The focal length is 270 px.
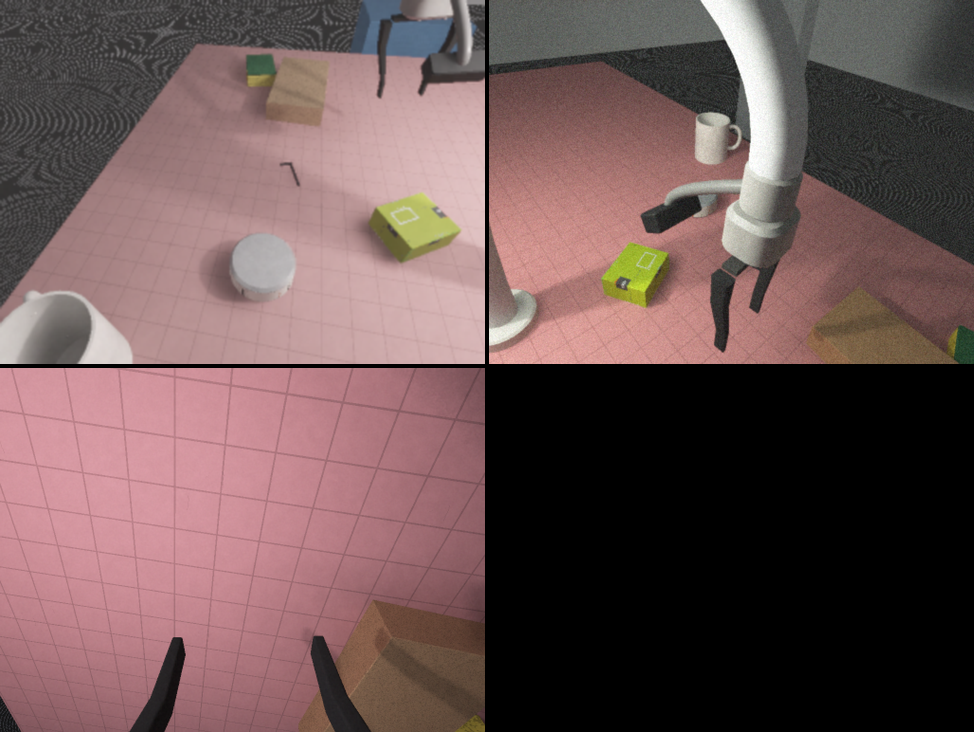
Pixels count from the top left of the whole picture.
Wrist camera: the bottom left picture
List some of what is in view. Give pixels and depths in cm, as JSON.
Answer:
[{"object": "box", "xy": [409, 672], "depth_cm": 22.6}]

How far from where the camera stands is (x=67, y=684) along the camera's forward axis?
0.359 m

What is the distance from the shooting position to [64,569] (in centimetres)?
25.8

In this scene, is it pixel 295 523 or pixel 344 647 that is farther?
pixel 344 647

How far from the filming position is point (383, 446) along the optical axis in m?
0.181

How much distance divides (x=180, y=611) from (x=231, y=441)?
174 mm

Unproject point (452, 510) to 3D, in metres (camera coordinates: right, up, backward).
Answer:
(0.156, 0.029, -0.199)

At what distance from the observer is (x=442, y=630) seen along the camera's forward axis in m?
0.228

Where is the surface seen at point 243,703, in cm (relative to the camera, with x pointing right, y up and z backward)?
(0.2, -19.9, -34.7)

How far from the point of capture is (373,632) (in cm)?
23.3

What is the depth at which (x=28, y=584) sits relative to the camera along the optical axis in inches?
10.72

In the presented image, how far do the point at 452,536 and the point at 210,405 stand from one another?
20.6 cm

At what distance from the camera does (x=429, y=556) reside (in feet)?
0.721

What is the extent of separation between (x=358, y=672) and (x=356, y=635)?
3.3 cm

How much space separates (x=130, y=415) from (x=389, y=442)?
0.579 ft

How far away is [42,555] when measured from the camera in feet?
0.826

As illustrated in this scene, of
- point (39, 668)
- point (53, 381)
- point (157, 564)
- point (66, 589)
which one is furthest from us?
point (39, 668)

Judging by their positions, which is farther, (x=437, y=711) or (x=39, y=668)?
(x=39, y=668)
